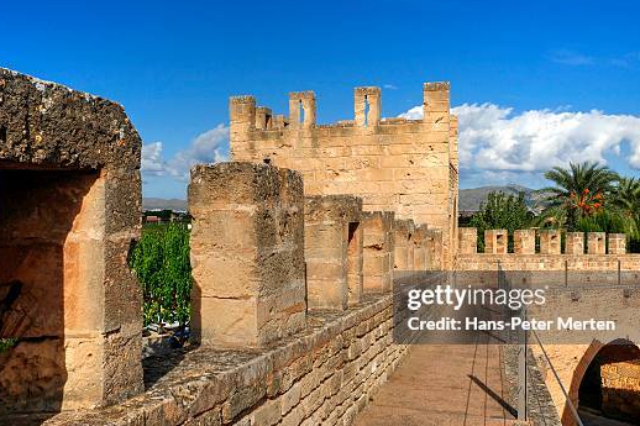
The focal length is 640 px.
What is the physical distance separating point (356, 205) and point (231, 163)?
112 inches

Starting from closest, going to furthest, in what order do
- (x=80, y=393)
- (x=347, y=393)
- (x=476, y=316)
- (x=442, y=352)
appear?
(x=80, y=393), (x=347, y=393), (x=442, y=352), (x=476, y=316)

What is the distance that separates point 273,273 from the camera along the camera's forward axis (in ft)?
15.4

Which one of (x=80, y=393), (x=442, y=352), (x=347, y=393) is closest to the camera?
(x=80, y=393)

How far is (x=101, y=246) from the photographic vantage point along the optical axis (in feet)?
9.88

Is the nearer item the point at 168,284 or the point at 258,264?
the point at 258,264

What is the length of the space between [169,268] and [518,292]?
8.17m

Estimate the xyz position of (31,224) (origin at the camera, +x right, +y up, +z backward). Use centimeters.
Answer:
(-136, -5, -303)

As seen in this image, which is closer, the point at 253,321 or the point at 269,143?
the point at 253,321

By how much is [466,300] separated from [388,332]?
9085 mm

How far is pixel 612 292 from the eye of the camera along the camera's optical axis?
16.8m

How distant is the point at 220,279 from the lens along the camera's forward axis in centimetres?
449

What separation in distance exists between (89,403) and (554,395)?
51.1ft

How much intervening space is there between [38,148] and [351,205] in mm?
4481

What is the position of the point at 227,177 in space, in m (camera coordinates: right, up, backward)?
(-0.63, 0.25, -4.42)

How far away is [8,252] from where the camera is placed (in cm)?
303

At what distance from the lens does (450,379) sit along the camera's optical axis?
8.77m

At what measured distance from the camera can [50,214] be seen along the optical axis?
119 inches

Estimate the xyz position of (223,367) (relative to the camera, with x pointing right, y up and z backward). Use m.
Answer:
(-0.58, -0.93, -3.83)

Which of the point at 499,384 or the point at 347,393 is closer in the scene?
the point at 347,393

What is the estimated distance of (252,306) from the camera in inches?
175

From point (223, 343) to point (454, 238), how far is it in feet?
50.8

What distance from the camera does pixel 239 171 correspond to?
14.4ft
